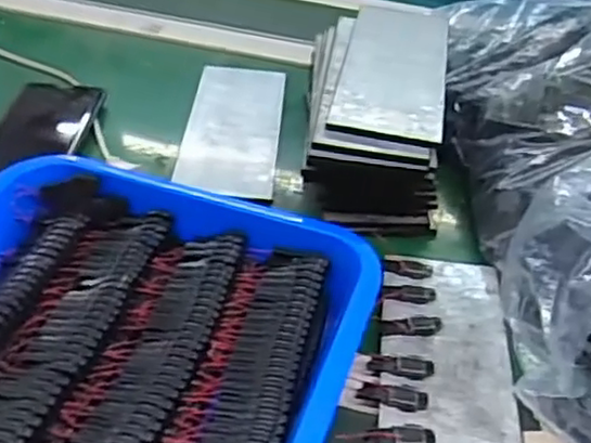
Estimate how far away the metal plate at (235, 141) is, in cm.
64.8
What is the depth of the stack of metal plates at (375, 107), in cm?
60.1
